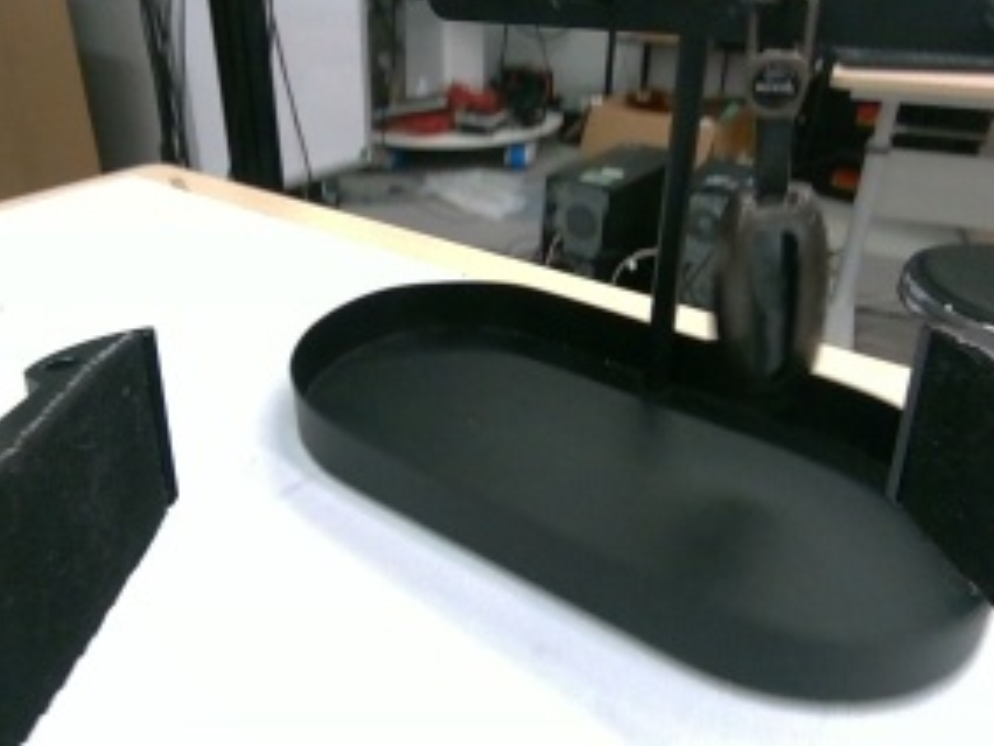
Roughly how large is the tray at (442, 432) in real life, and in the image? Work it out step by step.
Physical size: about 28.8 cm
Edge pixels: (299, 340), (984, 614)
Size in the image = sqrt((984 - 299)^2 + (614 - 340)^2) = 738 px
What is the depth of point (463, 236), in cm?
236.8
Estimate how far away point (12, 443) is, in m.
0.064
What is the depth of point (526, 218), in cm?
248.6
